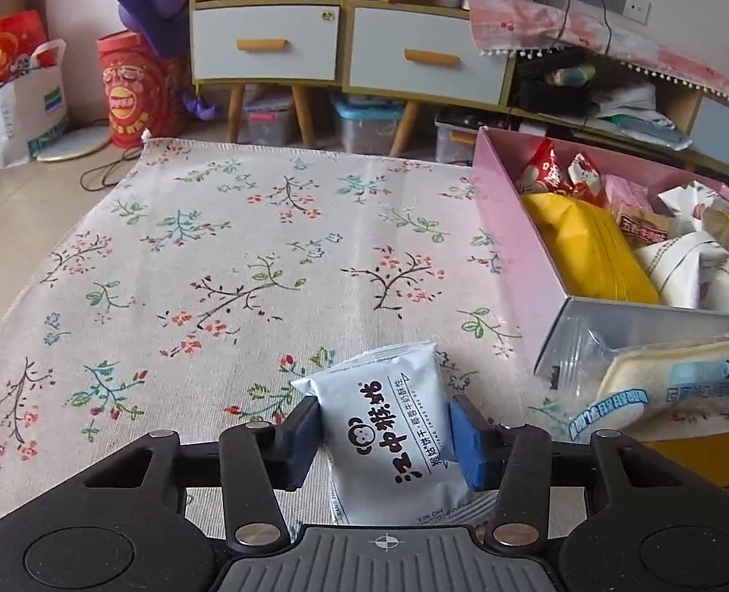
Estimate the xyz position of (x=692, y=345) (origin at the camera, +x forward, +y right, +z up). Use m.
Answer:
(0.150, 0.140, -0.021)

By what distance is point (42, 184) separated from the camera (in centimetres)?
99.2

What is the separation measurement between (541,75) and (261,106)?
70.7cm

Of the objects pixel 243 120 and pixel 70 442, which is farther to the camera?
pixel 243 120

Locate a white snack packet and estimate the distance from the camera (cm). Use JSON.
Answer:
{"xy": [387, 459], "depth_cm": 13.1}

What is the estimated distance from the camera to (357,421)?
0.443ft

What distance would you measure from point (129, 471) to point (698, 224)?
15.06 inches

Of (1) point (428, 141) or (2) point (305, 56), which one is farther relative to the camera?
(1) point (428, 141)

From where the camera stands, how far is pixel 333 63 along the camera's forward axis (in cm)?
92.6

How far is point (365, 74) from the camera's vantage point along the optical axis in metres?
0.940

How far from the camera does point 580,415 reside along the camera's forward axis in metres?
0.150

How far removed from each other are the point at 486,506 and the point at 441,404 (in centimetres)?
3.8

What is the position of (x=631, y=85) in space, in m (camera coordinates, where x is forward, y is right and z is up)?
(0.916, 0.701, 0.567)

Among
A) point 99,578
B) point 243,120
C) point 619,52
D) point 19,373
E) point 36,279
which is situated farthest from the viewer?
point 243,120

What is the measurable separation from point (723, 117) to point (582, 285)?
3.920 ft

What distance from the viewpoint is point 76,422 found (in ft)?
0.498

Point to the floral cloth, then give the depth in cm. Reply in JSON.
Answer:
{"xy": [210, 259], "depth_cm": 24.0}

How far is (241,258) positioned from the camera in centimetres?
24.1

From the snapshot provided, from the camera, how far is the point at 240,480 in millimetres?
77
